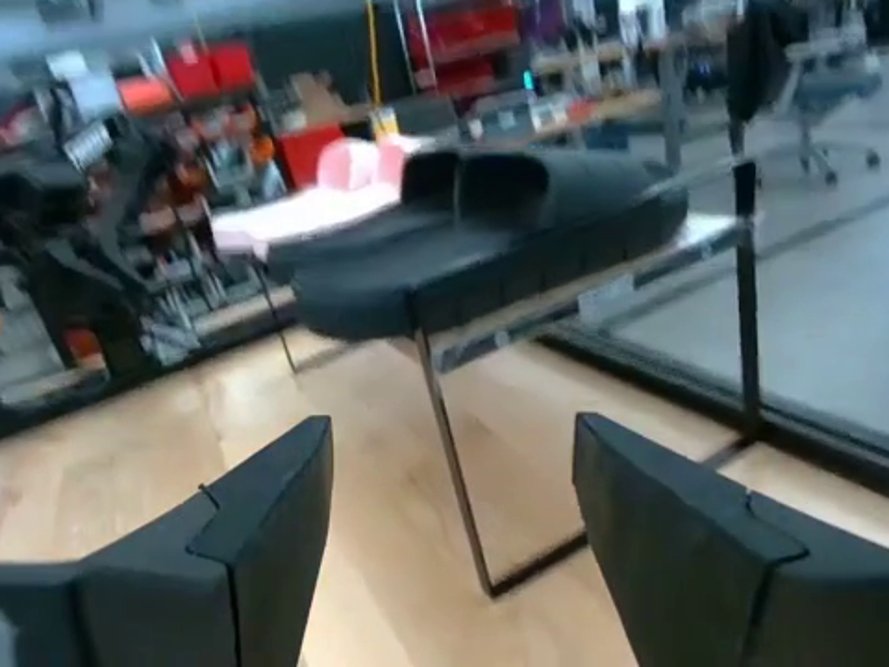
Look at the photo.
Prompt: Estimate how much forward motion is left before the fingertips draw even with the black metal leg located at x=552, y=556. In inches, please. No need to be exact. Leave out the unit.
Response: 7

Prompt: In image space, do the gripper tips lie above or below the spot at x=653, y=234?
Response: Below

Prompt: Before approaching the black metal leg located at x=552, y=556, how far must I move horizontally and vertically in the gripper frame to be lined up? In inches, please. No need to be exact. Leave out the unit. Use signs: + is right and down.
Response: (3, 7)

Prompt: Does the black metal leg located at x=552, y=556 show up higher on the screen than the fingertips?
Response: No

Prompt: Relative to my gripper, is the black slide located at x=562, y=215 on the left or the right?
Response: right

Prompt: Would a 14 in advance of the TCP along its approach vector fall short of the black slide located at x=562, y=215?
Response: No

